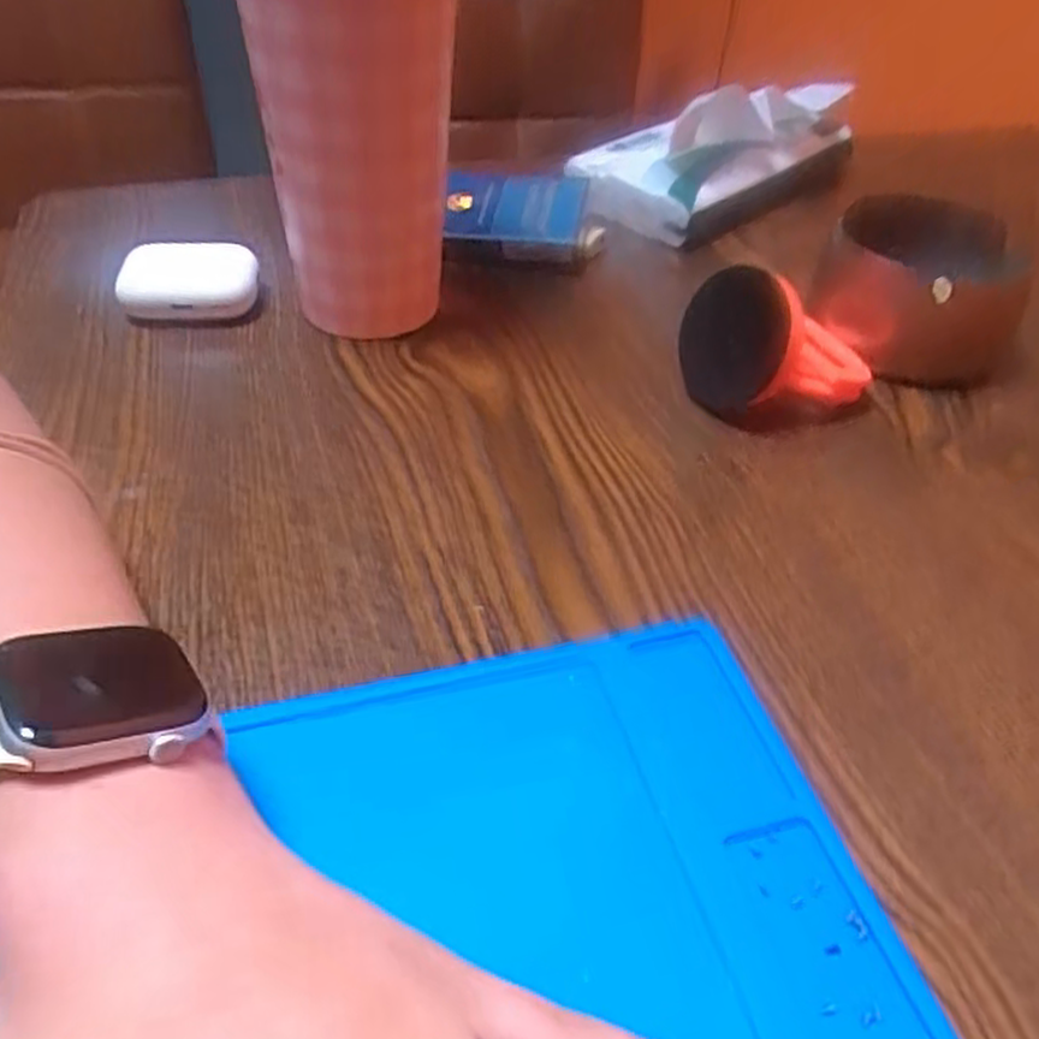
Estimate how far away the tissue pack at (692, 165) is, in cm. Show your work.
Endpoints: (589, 213), (853, 88)
Actual span: about 16.6 cm
Span in pixels = sqrt((853 - 589)^2 + (213 - 88)^2) = 292 px
Focal length: about 890 px
Distance from the camera = focal length * actual span / span in pixels = 890 * 16.6 / 292 = 50.6 cm
